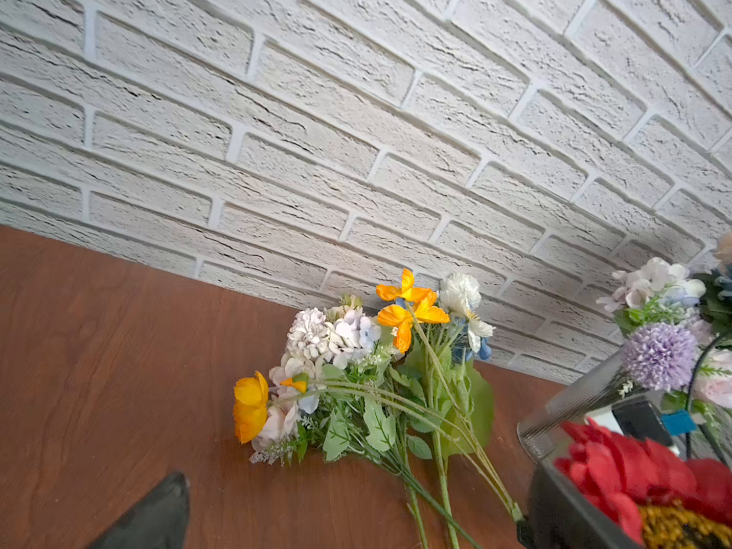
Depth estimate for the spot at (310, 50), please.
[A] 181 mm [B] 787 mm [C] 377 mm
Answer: [C]
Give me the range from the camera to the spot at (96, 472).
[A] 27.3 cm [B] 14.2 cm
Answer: [A]
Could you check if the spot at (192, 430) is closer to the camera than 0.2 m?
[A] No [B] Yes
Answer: [A]
